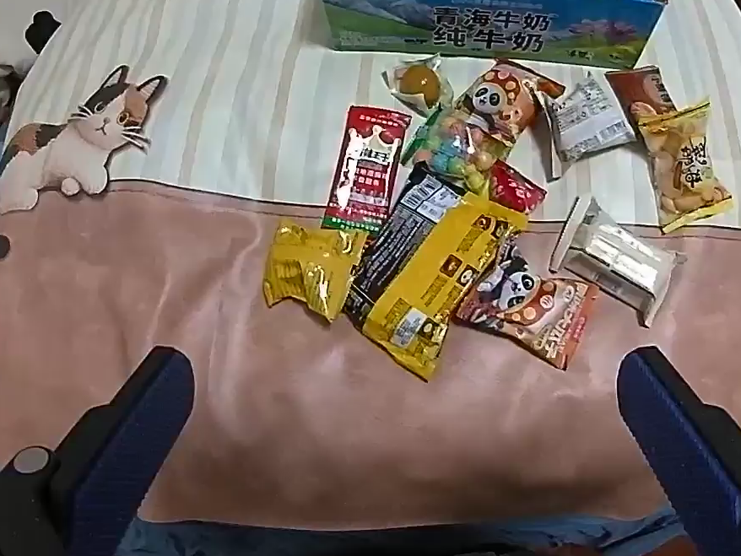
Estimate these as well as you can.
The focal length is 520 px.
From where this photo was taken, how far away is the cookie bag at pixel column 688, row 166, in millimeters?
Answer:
347 millimeters
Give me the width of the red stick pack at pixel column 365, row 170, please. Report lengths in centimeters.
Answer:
4.2 centimeters
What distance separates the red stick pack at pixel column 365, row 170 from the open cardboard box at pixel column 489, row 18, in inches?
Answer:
5.5 inches
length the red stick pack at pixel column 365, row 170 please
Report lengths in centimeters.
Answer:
8.9 centimeters
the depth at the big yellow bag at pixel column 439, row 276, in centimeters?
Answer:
32.4 centimeters
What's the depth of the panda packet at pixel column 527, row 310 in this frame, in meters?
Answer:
0.320 meters
